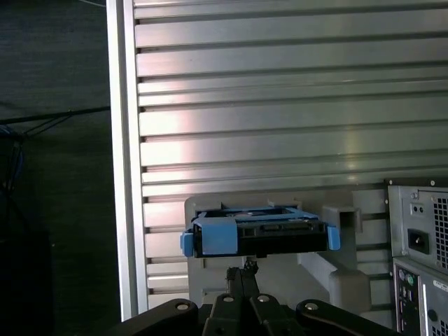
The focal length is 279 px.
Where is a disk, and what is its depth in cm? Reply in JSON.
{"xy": [259, 235], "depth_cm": 20.8}
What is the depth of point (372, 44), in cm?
36.6
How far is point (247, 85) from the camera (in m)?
0.366
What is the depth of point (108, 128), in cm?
118.6
